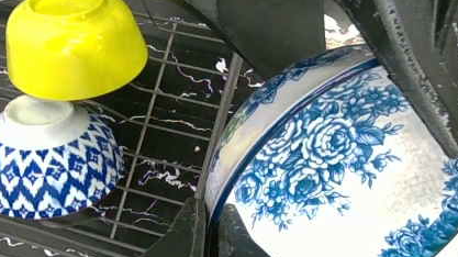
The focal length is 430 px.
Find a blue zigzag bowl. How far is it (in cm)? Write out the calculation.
Location: (47, 166)
Edges: (38, 218), (58, 101)
Span in the image = √((58 − 38)² + (218 − 101)²) = 119 px
True span ≈ 8.7 cm
Depth = focal length × true span / span in the image = 430 × 8.7 / 119 = 31.4 cm
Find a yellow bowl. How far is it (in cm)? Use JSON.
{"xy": [75, 40], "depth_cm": 30.6}
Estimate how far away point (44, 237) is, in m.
0.396
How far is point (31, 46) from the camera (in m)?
0.307
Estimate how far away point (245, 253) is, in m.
0.101
